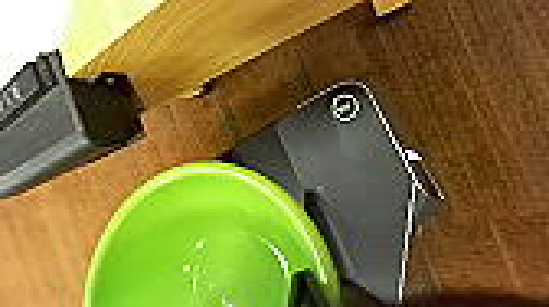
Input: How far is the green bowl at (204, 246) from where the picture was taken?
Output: approximately 19 centimeters
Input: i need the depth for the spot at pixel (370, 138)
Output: approximately 59 centimeters
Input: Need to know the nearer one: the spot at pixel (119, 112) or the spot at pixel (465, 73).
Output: the spot at pixel (119, 112)
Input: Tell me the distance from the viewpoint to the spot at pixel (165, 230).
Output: approximately 18 centimeters
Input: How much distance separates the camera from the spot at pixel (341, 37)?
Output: approximately 85 centimeters
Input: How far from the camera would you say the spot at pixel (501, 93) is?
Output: approximately 71 centimeters
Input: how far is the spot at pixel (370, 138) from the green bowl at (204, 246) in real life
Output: approximately 47 centimeters
